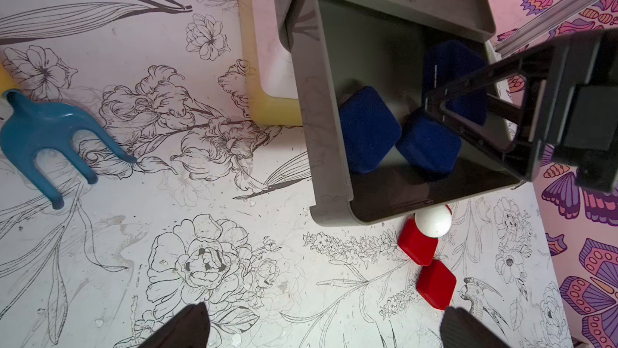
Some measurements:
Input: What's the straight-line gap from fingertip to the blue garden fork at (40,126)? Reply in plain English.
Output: My estimate: 32.6 centimetres.
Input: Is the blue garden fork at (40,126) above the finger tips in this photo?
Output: Yes.
